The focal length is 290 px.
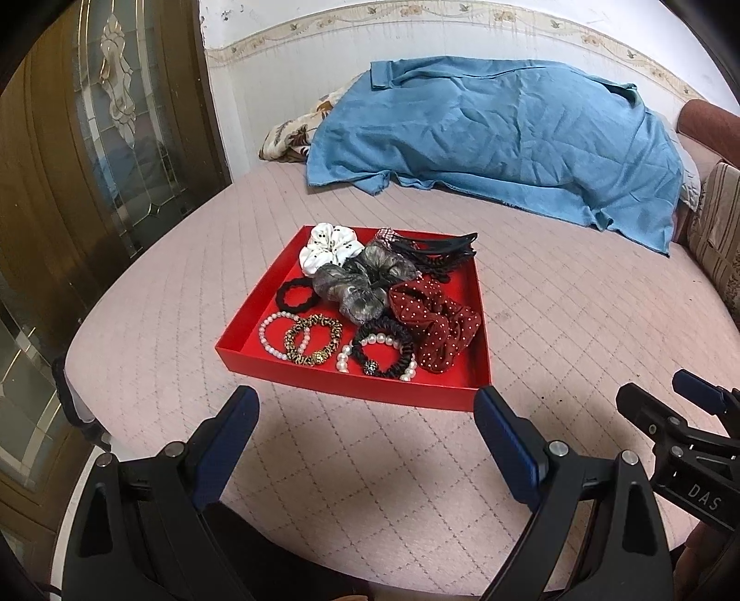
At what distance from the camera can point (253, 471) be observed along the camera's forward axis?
185mm

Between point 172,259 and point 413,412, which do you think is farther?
point 172,259

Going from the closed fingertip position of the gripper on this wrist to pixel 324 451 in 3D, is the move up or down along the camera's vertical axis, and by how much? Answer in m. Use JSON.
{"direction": "down", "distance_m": 0.073}

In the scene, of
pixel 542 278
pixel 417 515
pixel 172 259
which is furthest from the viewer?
pixel 172 259

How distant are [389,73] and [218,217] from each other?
2.190 feet

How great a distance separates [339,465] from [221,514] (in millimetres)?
106

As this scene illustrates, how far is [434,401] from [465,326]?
0.074m

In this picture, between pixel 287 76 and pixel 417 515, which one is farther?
pixel 287 76

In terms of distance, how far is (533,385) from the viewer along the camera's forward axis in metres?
0.224

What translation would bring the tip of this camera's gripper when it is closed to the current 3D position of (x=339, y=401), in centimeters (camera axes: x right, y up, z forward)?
(-2.3, -4.1, 9.7)

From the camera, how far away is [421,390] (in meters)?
0.203

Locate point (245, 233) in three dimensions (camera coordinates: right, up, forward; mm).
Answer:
(-220, 139, 469)

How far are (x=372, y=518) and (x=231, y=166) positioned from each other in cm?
129.8

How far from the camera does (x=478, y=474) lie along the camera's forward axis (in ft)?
0.569

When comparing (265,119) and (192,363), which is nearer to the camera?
(192,363)

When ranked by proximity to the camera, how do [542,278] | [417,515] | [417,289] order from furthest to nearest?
1. [542,278]
2. [417,289]
3. [417,515]

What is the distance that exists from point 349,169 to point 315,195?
0.117 metres

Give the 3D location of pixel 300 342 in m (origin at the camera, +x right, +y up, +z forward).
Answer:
(-0.065, -0.032, 0.270)

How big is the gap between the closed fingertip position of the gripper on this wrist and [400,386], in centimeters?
8.0

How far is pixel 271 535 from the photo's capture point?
15.0 centimetres

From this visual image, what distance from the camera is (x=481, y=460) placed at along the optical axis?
18.1 centimetres

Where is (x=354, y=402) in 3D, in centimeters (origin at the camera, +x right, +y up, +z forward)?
(-1.0, -7.6, 22.6)

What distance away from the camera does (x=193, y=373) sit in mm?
250

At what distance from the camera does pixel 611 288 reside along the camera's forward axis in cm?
31.6

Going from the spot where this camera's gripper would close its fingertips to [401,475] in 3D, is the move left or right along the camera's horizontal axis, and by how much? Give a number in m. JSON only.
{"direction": "right", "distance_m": 0.025}

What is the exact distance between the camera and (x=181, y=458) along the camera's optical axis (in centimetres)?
6.0

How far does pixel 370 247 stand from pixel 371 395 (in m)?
0.160
